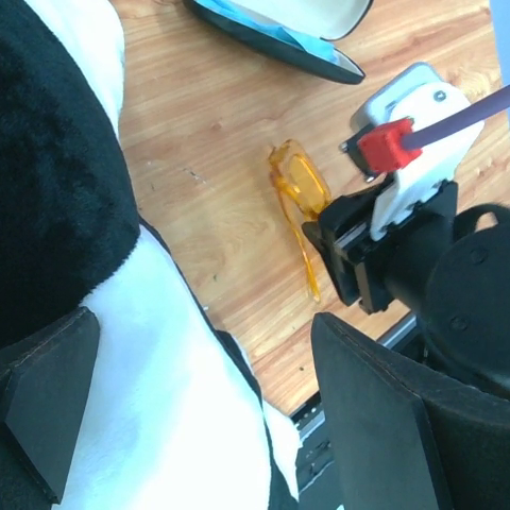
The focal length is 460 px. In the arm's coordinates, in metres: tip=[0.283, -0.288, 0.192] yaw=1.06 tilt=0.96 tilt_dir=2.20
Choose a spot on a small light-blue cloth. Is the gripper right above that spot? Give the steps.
Small light-blue cloth: at (308, 43)
Going straight down, the gripper lands at: (161, 304)
Gap right in the image ≈ 0.172 m
Gap up in the image ≈ 0.179 m
Image right, in the arm's axes = (cos(yaw), sin(yaw)) = (cos(1.06), sin(1.06)) = (0.489, 0.872)
Image up, in the arm's axes = (-sin(yaw), cos(yaw)) = (-0.872, 0.489)
Move = gap right × image right + gap up × image up = 0.172 × (0.489, 0.872) + 0.179 × (-0.872, 0.489) = (-0.072, 0.238) m
Target = tip + move = (0.283, -0.288) + (-0.072, 0.238) = (0.211, -0.050) m
Length of the move = √((-0.072)² + 0.238²) = 0.249 m
Lined up (within 0.02 m)? 0.249 ≥ 0.02, so no
